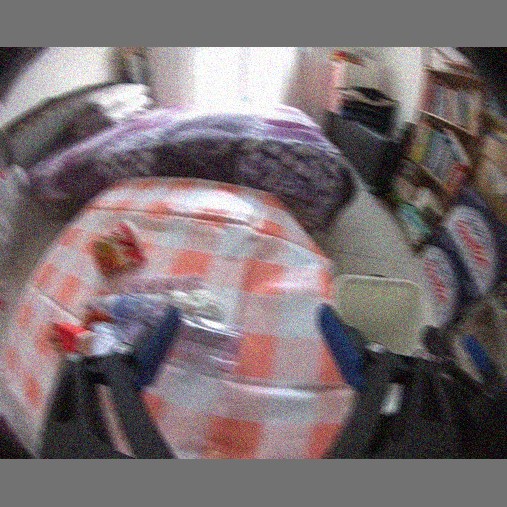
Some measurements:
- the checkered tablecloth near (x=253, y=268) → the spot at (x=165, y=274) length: 133mm
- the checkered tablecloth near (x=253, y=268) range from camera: 285mm
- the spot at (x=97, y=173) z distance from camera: 499mm
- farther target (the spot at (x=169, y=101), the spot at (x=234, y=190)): the spot at (x=169, y=101)
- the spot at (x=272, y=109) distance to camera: 983mm
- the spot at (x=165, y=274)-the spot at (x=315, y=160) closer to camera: the spot at (x=165, y=274)
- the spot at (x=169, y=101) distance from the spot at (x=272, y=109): 1829mm
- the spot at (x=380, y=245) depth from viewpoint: 727mm
